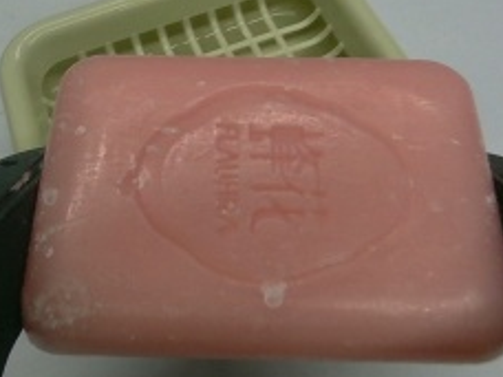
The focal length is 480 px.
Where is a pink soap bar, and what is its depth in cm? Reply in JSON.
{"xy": [268, 225], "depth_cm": 6.8}
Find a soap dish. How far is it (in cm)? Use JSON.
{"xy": [272, 5], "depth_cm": 18.1}
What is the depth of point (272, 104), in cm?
7.6
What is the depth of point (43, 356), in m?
0.14
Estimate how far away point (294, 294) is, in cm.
6.5
